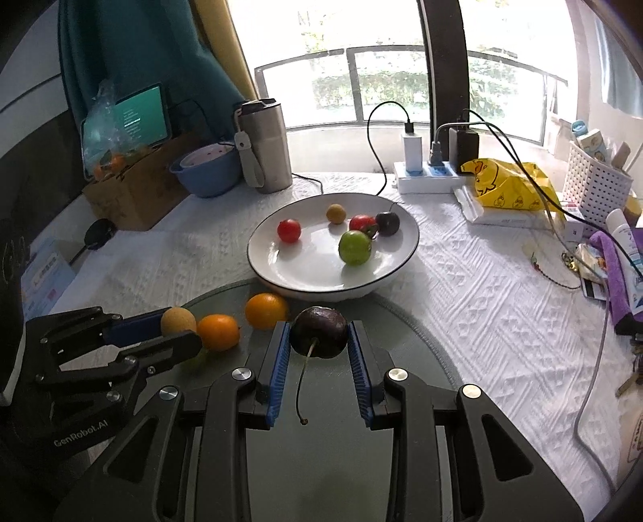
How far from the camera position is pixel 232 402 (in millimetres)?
64

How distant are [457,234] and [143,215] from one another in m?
0.52

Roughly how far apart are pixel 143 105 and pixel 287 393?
2.136 feet

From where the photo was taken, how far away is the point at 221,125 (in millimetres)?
493

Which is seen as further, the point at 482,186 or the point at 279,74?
the point at 279,74

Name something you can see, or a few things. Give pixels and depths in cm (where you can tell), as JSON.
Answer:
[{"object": "small tan fruit", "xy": [335, 212], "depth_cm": 29.4}, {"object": "white plate", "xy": [265, 264]}, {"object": "green round fruit", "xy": [355, 247], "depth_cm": 22.5}, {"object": "red tomato", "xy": [288, 229], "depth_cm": 27.7}, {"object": "white basket", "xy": [594, 180]}, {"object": "yellow bag", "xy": [510, 185], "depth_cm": 21.9}]

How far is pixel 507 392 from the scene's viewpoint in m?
0.12

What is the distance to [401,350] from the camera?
172 mm

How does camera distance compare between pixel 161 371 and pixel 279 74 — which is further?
pixel 279 74

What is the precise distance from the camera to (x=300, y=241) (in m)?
0.29

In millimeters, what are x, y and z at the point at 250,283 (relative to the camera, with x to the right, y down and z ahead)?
(-72, 23, 258)

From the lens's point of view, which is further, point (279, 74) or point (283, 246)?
point (279, 74)

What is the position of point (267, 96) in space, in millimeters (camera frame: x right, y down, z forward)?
(-412, -1364, 1667)

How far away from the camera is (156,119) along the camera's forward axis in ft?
1.35

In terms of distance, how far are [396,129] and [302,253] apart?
1679 millimetres

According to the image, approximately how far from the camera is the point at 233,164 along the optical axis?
419 mm

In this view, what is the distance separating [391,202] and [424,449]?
0.27 m

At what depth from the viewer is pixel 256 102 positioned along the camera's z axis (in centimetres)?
32.1
